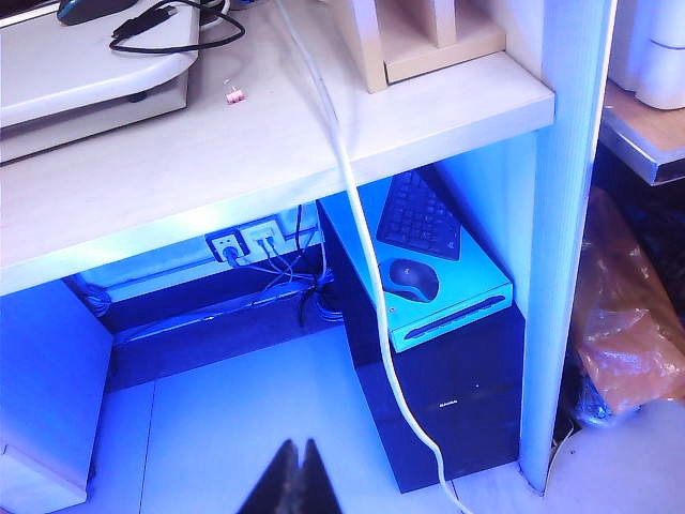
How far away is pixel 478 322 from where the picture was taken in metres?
0.598

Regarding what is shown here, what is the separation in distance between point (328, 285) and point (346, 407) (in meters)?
0.352

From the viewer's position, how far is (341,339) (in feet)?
3.877

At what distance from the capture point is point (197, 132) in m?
0.432

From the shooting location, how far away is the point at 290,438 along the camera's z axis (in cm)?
102.7

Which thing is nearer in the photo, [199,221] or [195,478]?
[199,221]

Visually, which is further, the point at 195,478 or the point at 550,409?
the point at 195,478

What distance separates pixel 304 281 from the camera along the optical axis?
132.7 centimetres

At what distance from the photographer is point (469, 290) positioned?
1.916ft

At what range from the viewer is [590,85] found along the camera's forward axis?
1.105 ft

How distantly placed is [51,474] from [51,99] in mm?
784

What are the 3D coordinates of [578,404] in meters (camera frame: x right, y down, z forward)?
(0.411, 0.266, 0.874)

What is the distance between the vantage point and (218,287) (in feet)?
4.304

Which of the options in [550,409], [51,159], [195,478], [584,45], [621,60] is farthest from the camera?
[195,478]

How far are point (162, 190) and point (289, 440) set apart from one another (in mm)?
782

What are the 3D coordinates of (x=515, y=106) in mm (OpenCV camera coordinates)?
(124, -110, 363)

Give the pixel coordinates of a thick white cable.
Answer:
(354, 205)

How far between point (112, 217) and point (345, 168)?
0.179 meters

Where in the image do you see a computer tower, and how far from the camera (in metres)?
(450, 412), 0.724 metres
